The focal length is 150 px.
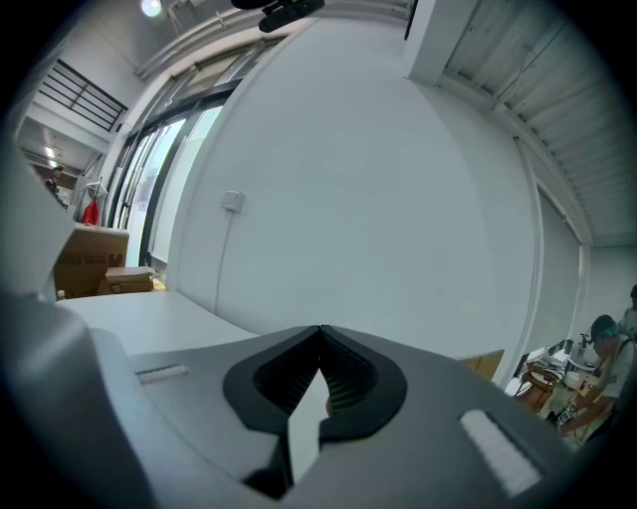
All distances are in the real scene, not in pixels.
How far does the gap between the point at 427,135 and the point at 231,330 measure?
4.136 ft

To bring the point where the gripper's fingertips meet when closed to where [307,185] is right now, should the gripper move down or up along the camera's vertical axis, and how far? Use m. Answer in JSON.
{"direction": "up", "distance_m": 0.325}

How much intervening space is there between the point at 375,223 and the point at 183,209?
939mm

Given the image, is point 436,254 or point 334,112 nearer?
point 436,254

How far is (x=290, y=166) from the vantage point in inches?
23.47

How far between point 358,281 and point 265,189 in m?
0.543

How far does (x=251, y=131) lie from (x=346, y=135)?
495mm

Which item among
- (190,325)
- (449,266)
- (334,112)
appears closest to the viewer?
(190,325)

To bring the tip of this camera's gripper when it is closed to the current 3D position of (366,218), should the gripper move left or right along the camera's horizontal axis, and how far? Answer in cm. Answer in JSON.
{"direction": "right", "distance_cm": 18.8}

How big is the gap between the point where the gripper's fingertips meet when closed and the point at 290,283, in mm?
481

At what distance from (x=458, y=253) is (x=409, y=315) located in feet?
1.142

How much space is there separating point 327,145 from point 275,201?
13.44 inches

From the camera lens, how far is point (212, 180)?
63.1 cm

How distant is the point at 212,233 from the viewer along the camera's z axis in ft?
2.019

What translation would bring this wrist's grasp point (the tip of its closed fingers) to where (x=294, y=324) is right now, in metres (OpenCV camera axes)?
(-0.093, 0.234, 0.448)

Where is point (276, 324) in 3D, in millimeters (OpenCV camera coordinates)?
(-176, 296, 563)

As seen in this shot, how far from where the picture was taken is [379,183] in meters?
0.558

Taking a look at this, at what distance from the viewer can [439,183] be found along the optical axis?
1.754ft

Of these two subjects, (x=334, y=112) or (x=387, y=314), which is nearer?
(x=387, y=314)

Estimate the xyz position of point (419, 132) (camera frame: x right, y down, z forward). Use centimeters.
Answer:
(49.7, -59.4, 54.9)

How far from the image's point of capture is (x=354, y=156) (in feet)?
1.876

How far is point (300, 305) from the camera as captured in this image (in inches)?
22.05

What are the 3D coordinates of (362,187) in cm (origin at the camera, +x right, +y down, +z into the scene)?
(17.3, -25.8, 56.4)

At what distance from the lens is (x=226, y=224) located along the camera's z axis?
2.007 ft

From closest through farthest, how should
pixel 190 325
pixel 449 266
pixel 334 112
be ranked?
pixel 190 325
pixel 449 266
pixel 334 112

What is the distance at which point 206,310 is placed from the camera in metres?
0.571
